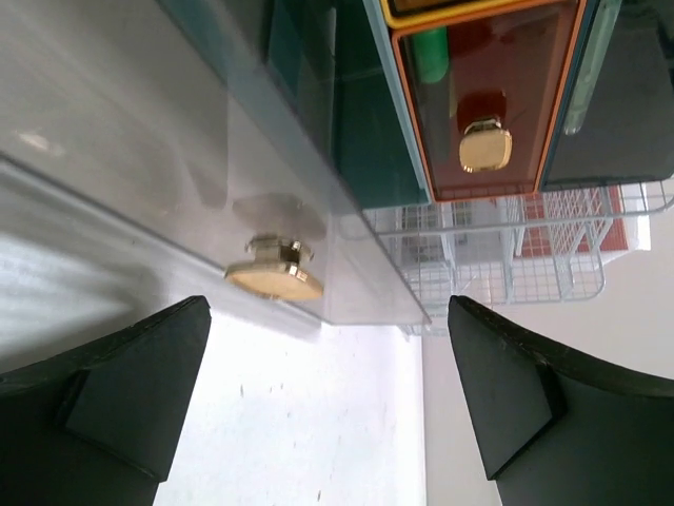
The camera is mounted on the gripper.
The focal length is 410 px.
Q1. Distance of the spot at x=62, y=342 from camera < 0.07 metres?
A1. No

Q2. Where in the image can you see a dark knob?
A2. There isn't a dark knob in this view.

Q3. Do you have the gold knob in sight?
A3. Yes

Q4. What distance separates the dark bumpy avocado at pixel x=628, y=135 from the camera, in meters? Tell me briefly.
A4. There isn't a dark bumpy avocado in this view.

